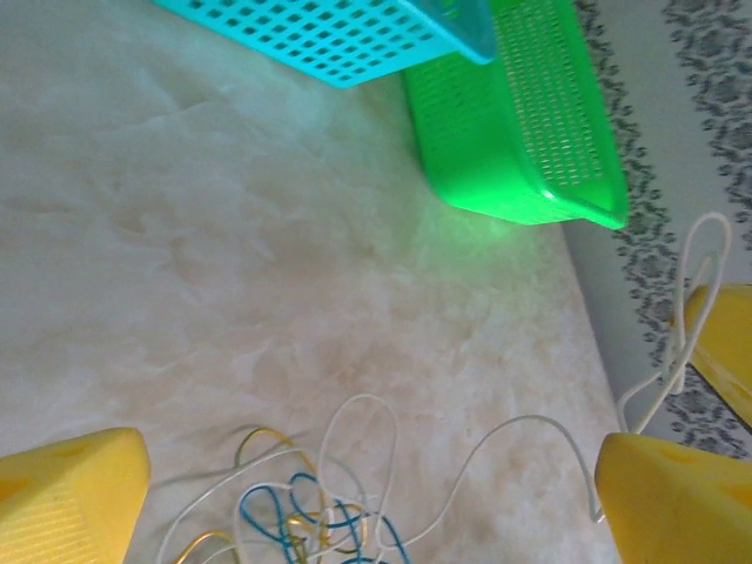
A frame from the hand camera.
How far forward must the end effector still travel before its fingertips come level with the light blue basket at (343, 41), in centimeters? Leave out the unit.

23.5

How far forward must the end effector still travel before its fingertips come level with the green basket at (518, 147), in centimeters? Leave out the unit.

23.9

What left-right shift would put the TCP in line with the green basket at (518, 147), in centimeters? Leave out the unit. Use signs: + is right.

+9.5

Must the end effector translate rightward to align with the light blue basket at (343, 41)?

Nope.

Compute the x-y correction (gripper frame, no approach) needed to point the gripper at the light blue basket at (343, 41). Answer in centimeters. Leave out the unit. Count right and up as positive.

[-1.7, +8.2]

